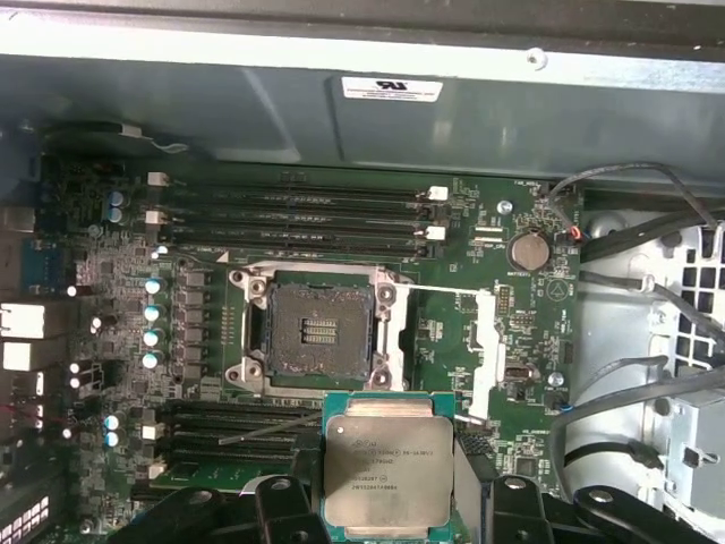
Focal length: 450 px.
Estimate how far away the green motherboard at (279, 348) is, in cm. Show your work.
Physical span ≈ 28.4 cm
Endpoints: (71, 346), (572, 351)
Span in the image = sqrt((572 - 71)^2 + (351 - 346)^2) = 501 px
Distance = focal length * physical span / span in the image = 450 * 28.4 / 501 = 25.5 cm
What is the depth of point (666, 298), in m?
0.261
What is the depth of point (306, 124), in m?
0.180
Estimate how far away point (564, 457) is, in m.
0.255
